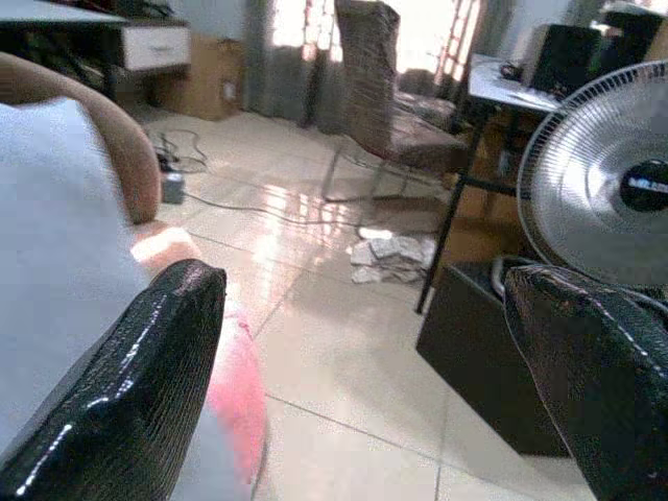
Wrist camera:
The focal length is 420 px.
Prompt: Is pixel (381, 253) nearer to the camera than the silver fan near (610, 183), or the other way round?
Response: Should be the silver fan near (610, 183).

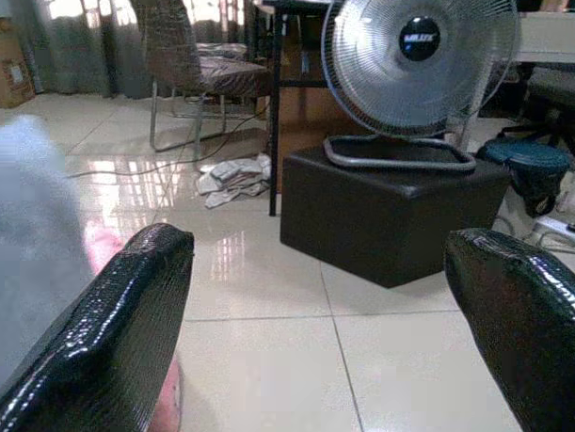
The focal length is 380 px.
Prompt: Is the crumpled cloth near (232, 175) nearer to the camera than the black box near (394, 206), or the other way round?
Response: Should be the black box.

